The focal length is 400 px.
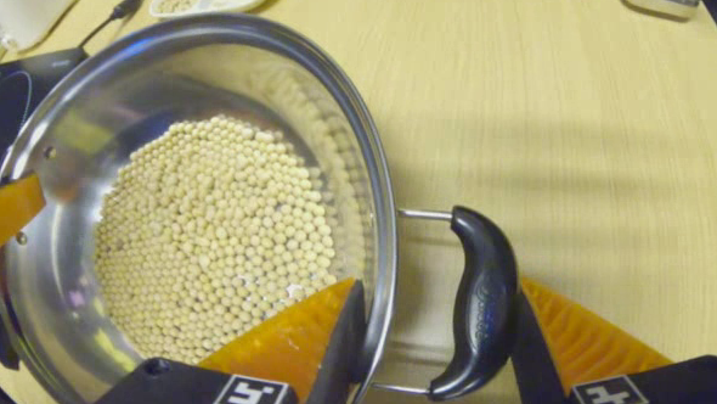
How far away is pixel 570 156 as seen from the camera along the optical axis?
209 millimetres

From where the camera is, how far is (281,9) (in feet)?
1.00

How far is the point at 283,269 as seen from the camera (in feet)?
0.68

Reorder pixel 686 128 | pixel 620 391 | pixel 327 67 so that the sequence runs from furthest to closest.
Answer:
1. pixel 686 128
2. pixel 327 67
3. pixel 620 391

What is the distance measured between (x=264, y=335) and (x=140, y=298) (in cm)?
15.7

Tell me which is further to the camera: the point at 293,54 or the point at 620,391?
the point at 293,54

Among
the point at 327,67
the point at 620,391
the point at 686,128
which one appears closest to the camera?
the point at 620,391

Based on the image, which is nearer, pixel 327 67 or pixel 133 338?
pixel 327 67

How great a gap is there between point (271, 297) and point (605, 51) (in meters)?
0.30

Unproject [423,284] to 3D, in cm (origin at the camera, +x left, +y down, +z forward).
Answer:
(-3.3, 5.1, 20.3)

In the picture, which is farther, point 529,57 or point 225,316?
point 529,57

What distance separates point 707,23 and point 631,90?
0.524ft

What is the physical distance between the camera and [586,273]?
0.18m

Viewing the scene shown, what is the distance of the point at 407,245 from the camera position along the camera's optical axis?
212 mm

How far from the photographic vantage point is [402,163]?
0.23 meters

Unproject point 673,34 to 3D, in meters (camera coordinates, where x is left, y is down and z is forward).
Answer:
(-0.265, -0.152, 0.219)

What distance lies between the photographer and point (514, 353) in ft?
0.36

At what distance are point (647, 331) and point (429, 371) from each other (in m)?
0.12

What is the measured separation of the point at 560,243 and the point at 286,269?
150 millimetres

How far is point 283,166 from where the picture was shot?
22.6cm

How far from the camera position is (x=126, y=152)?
0.25 m

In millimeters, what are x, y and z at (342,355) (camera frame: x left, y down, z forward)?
(7, 53, 110)

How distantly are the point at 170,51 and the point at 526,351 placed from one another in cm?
24.7
